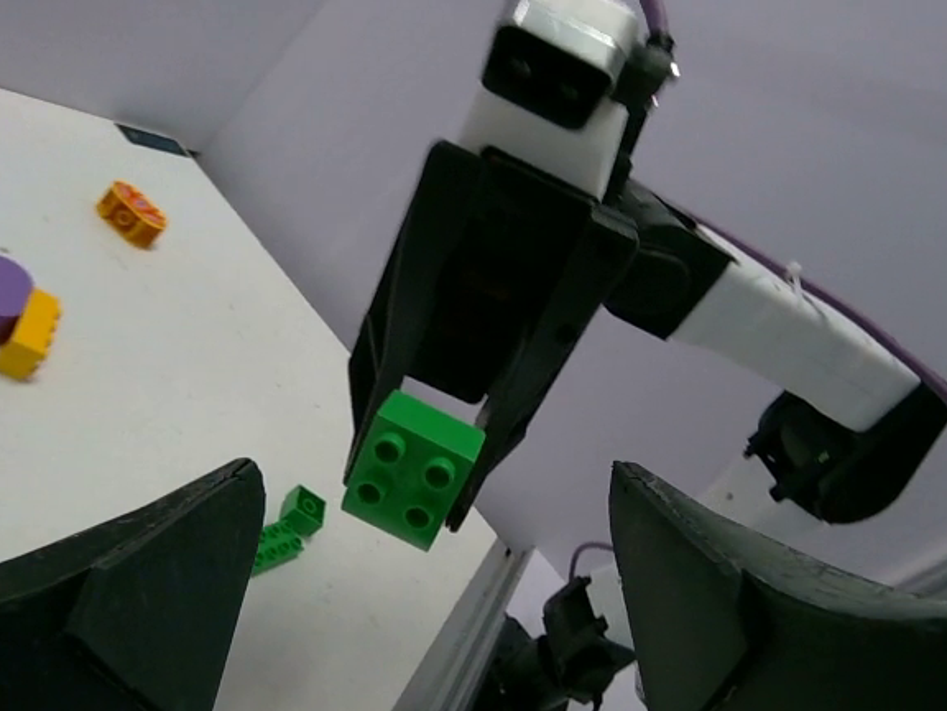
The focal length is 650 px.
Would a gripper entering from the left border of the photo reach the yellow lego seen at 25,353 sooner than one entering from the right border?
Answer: yes
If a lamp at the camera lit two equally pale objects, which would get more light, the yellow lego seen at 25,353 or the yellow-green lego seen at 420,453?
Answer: the yellow-green lego
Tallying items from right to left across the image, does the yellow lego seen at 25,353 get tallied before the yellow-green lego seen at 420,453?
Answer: no
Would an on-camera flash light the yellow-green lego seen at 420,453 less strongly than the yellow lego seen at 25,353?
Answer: no
